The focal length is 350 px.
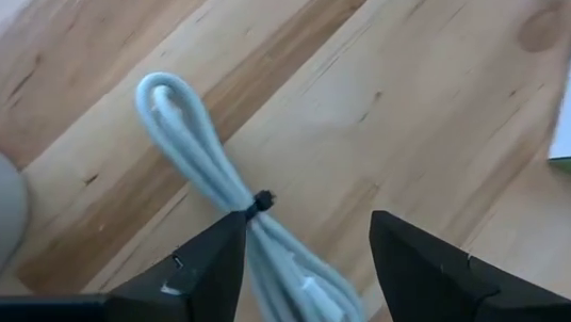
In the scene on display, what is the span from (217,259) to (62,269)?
0.078 meters

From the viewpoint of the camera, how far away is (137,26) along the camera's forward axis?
0.127 metres

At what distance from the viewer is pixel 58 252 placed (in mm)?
116

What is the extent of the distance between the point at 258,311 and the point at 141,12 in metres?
0.118

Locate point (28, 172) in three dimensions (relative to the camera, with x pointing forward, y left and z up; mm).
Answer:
(116, 88, -4)

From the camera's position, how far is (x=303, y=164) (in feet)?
0.431

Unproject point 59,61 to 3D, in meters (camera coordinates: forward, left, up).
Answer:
(0.121, 0.080, 0.035)

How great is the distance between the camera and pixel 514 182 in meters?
0.145

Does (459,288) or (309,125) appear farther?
(309,125)

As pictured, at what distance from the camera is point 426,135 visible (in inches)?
5.52

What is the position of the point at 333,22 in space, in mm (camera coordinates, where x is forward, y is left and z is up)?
(138, -19, 55)

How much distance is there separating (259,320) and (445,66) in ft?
0.411

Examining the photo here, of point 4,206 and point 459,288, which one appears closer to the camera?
point 459,288

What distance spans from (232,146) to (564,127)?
14.1cm

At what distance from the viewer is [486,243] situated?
14.0 centimetres

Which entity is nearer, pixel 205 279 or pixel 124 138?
pixel 205 279

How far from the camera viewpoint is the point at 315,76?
135 mm

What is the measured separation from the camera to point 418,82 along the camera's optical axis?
142mm

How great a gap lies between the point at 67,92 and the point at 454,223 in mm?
154

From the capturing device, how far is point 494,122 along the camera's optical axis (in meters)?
0.146

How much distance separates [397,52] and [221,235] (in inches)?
4.12
